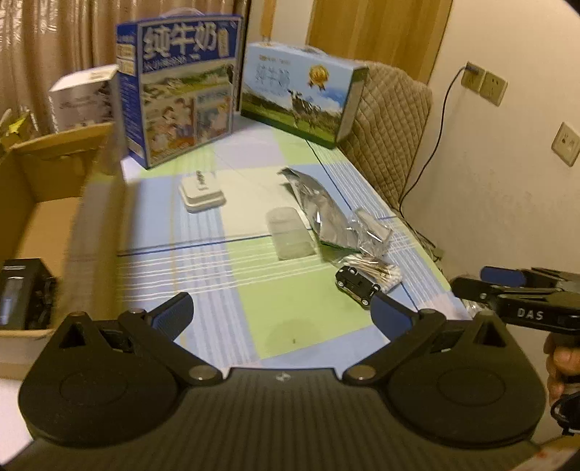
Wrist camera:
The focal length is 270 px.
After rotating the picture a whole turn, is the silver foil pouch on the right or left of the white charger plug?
right
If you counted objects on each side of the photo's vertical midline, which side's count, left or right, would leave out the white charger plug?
right
